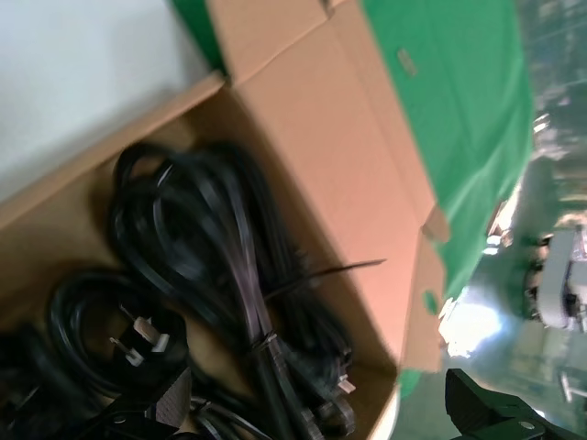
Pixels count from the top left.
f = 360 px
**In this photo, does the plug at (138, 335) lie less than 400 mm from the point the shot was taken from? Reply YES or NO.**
YES.

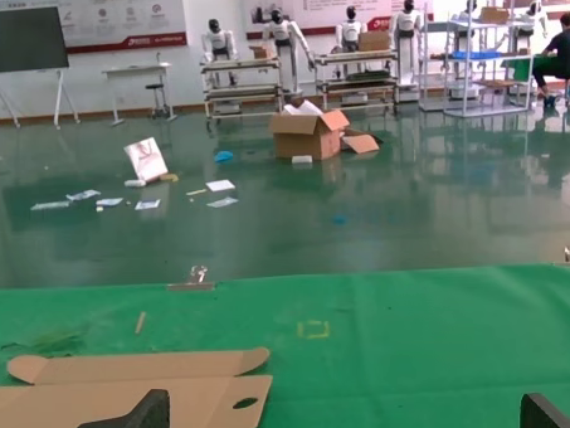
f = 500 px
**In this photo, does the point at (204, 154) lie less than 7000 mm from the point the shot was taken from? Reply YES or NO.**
YES.

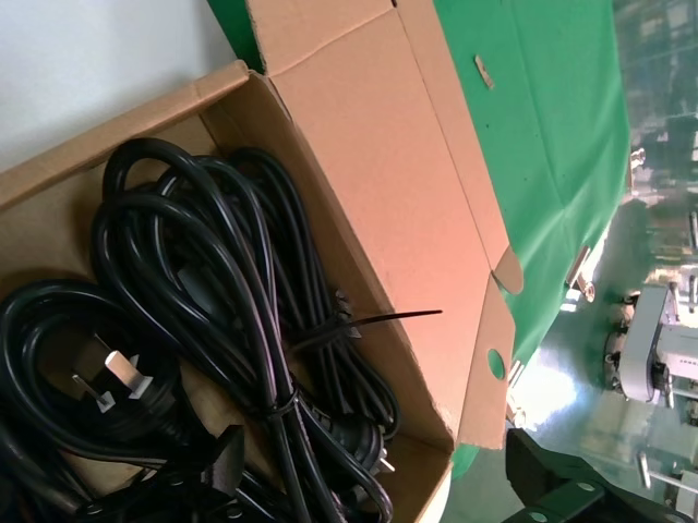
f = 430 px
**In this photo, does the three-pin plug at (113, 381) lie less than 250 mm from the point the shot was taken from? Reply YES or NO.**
YES.

